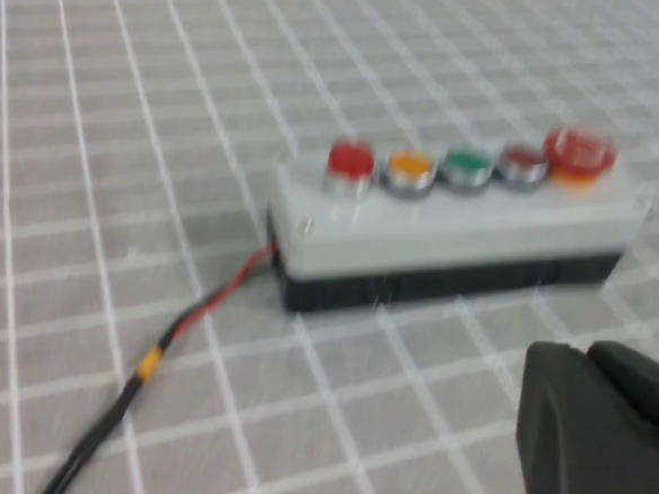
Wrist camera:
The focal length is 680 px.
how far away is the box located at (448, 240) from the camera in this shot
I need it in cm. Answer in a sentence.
Measured from the camera, the box located at (448, 240) is 35.0cm away.
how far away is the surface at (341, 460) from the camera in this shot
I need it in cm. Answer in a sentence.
Measured from the camera, the surface at (341, 460) is 31.2cm away.
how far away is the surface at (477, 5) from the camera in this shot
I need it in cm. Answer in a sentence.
Measured from the camera, the surface at (477, 5) is 68.1cm away.
